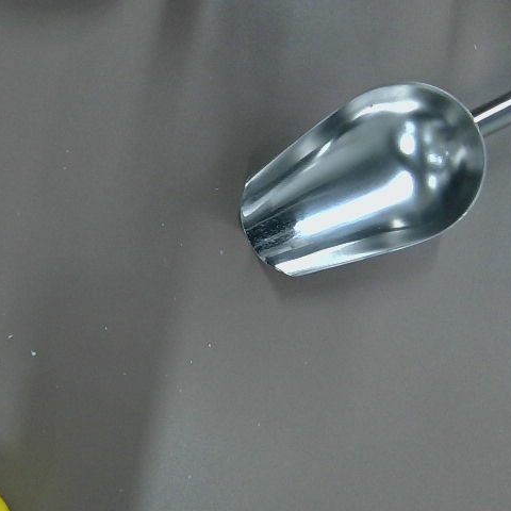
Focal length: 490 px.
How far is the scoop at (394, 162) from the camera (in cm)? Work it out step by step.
Real span ≈ 9.6 cm
Endpoints: (374, 90), (417, 241)
Span in the image = √((417 - 374)² + (241 - 90)²) = 157 px
Depth = focal length · real span / span in the image = 490 · 9.6 / 157 = 30.0 cm
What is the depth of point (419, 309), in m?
0.327
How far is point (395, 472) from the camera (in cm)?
32.3
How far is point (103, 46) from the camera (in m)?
0.340
